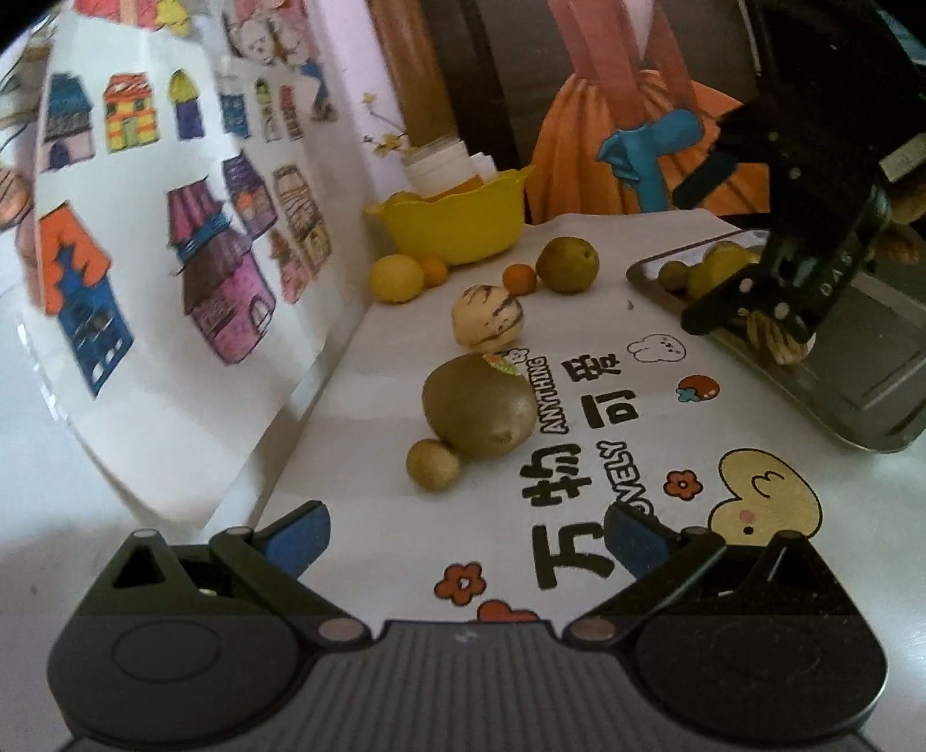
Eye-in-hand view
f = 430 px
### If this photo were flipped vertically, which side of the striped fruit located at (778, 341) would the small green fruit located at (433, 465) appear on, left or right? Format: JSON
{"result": "left"}

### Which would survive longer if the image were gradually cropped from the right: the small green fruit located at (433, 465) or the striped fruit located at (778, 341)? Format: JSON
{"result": "the small green fruit"}

